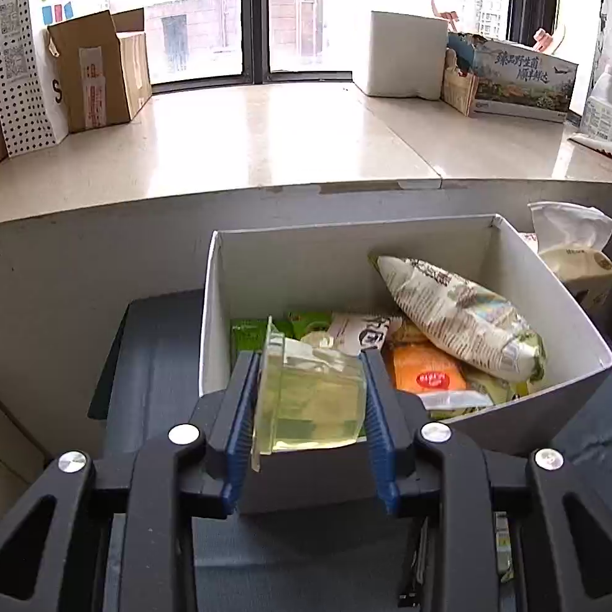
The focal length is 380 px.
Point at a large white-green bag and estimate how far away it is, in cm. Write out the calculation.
Position in the image: (460, 317)
Edges: (441, 350), (477, 282)
Size in pixels = sqrt((477 - 441)**2 + (350 - 282)**2) = 77 px
Real size ~ 6.4 cm
Distance = focal length * real size / size in pixels = 380 * 6.4 / 77 = 31.6 cm
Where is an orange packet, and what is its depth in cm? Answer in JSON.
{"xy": [426, 373], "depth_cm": 28.4}
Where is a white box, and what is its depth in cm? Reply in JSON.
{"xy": [534, 288], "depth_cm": 31.1}
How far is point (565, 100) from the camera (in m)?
0.679
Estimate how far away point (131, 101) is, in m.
0.595
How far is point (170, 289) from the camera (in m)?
0.436
